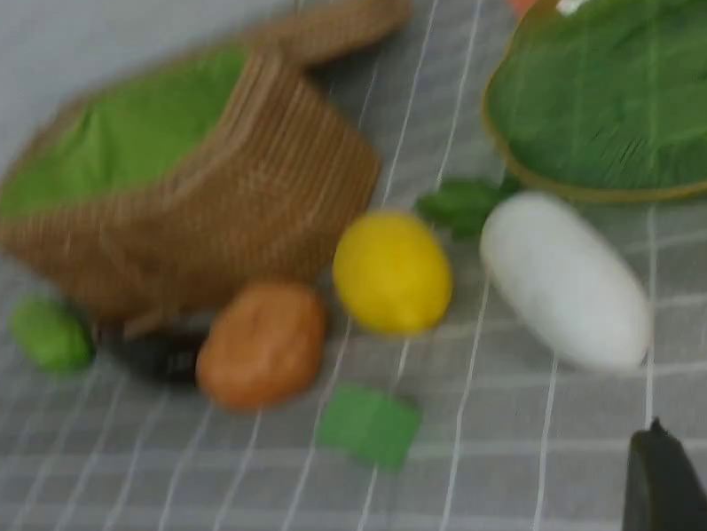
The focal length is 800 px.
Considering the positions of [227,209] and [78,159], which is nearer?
[227,209]

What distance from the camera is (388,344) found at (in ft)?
1.530

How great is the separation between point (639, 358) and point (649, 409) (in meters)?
0.023

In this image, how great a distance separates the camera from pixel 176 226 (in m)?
0.499

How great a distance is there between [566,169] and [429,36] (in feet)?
0.796

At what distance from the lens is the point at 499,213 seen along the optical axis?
1.334 feet

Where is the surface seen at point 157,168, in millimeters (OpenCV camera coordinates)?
(-154, -77, 662)

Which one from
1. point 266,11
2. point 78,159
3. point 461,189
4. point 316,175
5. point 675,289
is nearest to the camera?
point 675,289

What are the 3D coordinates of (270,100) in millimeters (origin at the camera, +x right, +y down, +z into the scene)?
(-50, -101, 504)

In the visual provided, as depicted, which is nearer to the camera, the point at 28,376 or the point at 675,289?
the point at 675,289

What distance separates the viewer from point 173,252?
1.721 feet

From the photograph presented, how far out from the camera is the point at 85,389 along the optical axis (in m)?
0.634

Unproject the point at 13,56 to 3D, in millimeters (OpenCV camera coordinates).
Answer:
(-382, -236, 967)

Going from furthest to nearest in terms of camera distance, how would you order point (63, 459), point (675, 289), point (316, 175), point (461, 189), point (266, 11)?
point (266, 11) > point (63, 459) > point (316, 175) > point (461, 189) > point (675, 289)

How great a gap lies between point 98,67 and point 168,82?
408mm

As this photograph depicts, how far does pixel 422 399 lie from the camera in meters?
0.426

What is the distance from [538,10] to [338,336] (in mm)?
248

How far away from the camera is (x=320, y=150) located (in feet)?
1.760

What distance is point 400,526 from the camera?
0.386 m

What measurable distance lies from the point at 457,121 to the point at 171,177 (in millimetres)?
201

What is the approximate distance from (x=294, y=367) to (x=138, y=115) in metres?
0.293

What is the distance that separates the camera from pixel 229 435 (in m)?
0.501

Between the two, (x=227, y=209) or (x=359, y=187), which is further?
(x=359, y=187)
